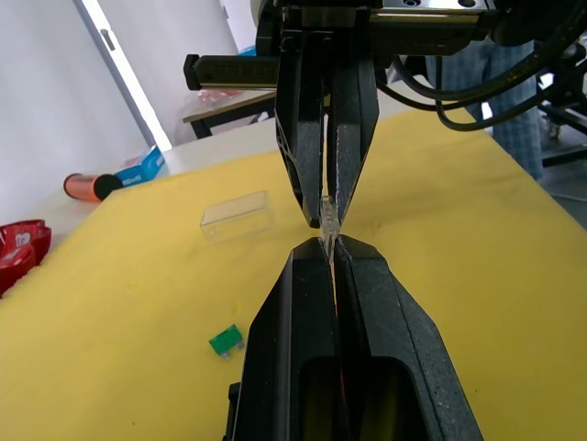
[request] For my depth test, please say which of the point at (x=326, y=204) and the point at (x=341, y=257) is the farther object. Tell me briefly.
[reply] The point at (x=326, y=204) is farther.
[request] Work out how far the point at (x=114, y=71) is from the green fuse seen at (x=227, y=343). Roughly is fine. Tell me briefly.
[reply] Estimated: 117 cm.
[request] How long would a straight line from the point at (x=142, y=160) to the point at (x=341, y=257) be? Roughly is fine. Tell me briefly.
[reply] Around 64 cm.
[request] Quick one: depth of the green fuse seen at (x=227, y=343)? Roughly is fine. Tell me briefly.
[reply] Around 22 cm.
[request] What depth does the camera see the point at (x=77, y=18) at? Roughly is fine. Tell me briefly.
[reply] Depth: 103 cm.
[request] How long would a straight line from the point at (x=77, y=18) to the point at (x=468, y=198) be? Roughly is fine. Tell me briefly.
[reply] Around 121 cm, point to point.
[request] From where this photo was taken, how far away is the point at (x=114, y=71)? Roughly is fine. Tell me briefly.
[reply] Its depth is about 112 cm.
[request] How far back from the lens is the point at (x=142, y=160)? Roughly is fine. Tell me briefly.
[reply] It's 64 cm away.
